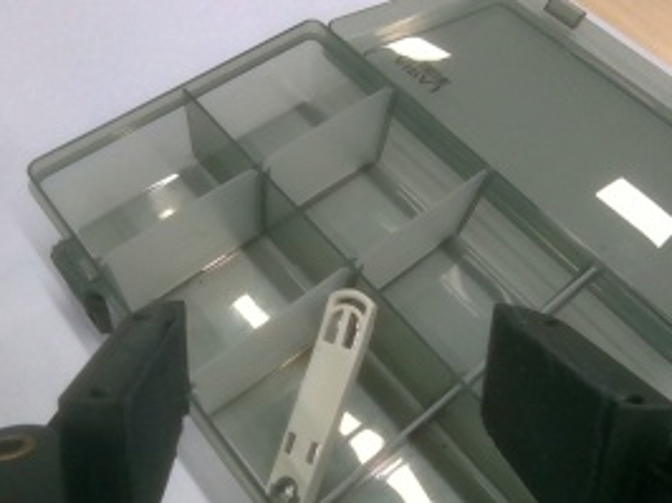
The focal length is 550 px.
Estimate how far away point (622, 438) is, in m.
0.07
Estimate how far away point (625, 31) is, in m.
0.32
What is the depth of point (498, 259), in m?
0.22
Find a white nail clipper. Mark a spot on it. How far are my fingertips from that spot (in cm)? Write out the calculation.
Where the fingertips would meet: at (330, 335), depth ≈ 11.2 cm
White nail clipper: at (344, 329), depth ≈ 17.0 cm
Forward = object depth − fingertip depth = 17.0 − 11.2 = 5.8 cm
Right of the fingertips ≈ 0.9 cm
Down from the fingertips ≈ 0.2 cm
Total distance = √(forward² + right² + down²) = √(5.8² + 0.9² + 0.2²) = 5.9 cm
